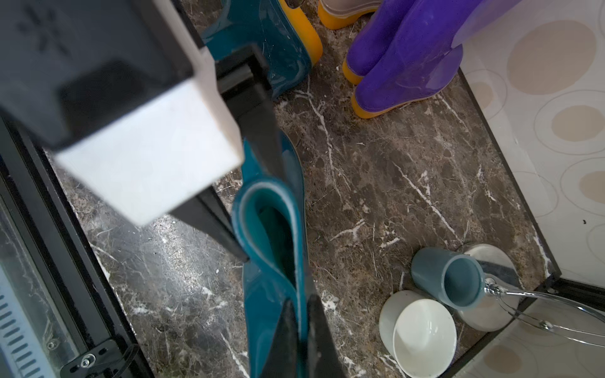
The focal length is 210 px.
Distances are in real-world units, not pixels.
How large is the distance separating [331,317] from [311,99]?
13.76 inches

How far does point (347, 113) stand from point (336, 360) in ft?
1.228

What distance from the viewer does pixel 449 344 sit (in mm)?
328

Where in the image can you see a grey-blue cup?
(448, 278)

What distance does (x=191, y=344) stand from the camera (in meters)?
0.311

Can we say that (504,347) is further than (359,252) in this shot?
Yes

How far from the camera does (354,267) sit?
1.190 feet

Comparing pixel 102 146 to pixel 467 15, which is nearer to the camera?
pixel 102 146

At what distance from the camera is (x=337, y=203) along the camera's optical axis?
1.206 ft

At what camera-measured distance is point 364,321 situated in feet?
1.174

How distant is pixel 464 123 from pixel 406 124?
0.439 feet

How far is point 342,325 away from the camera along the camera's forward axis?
0.351m

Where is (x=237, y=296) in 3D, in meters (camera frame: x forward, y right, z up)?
(0.326, -0.098, -0.156)

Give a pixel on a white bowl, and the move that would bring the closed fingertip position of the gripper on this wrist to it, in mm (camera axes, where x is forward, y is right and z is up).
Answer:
(422, 333), offset (266, 207, -182)

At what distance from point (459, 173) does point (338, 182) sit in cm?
25.2

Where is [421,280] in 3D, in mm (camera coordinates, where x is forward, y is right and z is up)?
(348, 198, -143)

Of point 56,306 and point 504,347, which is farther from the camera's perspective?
point 504,347

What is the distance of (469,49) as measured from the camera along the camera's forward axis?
0.439 meters

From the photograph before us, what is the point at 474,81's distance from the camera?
1.494 feet
